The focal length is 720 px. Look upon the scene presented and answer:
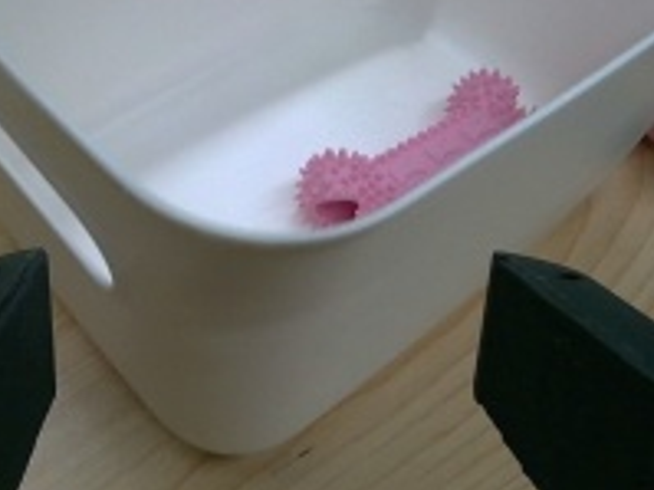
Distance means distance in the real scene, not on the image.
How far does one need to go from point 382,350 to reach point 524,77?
0.188m

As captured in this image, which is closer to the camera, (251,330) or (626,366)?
(626,366)

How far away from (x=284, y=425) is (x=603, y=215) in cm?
19.4

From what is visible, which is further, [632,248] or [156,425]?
[632,248]

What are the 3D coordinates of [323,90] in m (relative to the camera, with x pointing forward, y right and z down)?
(0.351, -0.003, -0.074)

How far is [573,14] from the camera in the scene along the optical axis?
0.335 meters

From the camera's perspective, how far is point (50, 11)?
0.845 ft

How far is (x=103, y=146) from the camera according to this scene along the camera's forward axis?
304 mm

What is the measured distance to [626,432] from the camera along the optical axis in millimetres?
79

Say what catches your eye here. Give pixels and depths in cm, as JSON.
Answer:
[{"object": "pink spiky bone toy", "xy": [412, 159], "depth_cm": 29.5}]

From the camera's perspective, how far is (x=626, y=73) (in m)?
0.182

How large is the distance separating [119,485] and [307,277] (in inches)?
5.54

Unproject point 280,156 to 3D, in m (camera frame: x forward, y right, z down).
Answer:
(0.324, -0.022, -0.040)

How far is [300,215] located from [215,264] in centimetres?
17.6

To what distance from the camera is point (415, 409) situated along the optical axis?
273 millimetres

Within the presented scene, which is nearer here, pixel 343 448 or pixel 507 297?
pixel 507 297

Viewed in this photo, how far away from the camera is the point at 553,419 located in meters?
0.091

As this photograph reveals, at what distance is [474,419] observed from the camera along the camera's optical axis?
10.87 inches
